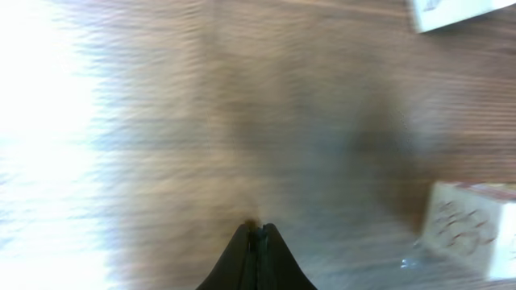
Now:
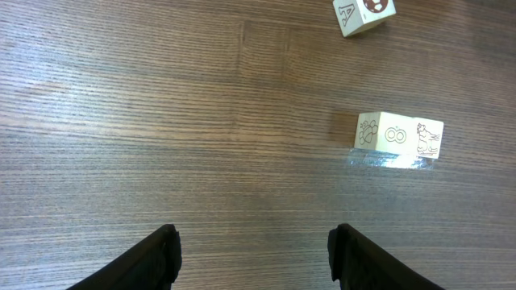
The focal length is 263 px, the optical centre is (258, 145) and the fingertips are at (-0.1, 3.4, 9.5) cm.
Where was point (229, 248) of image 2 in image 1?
out of view
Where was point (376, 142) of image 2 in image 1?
[491, 260]
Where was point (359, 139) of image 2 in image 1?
[439, 233]
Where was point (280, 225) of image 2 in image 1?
out of view
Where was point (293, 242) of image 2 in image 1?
out of view
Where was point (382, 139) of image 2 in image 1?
[501, 257]
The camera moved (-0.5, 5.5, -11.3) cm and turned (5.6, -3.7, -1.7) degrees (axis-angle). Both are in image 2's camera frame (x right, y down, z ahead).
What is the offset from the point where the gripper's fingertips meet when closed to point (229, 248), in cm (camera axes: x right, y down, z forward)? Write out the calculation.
In image 1: out of view, so can't triangulate
Estimated depth: about 20.8 cm
Right of the camera = (x - centre x) * depth / focal length = (229 - 258) * 20.8 / 263 = -2.3 cm
Down from the camera = (y - centre y) * depth / focal length = (248 - 145) * 20.8 / 263 = 8.1 cm
From the fingertips = (right, down, depth) - fingertips = (-2.3, 8.1, 20.8) - (-0.1, 3.4, 9.5) = (-2.2, 4.7, 11.3) cm
Between the fingers? no
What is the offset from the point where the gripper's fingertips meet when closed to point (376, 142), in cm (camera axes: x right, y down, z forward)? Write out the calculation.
In image 1: (491, 260)
Lens distortion: small
Corrected for the turn = (491, 260) rotated by (-5.6, 3.7, 1.7) degrees = (533, 309)
Disparity in y = 309 - 142 = 167 px
Pixels from centre = 309 - 145 = 164 px
Depth = (focal length * move down - pixels from centre * move ahead) / disparity = (263 * 5.5 - 164 * (-11.3)) / 167 = (1446.5 - (-1853.2)) / 167 = 3299.7 / 167 = 19.8 cm
Right of the camera = (x - centre x) * depth / focal length = (376 - 258) * 19.8 / 263 = 8.9 cm
Down from the camera = (y - centre y) * depth / focal length = (142 - 145) * 19.8 / 263 = -0.2 cm
From the fingertips = (right, down, depth) - fingertips = (8.9, -0.2, 19.8) - (-0.1, 3.4, 9.5) = (9.0, -3.6, 10.3) cm
Between the fingers? no
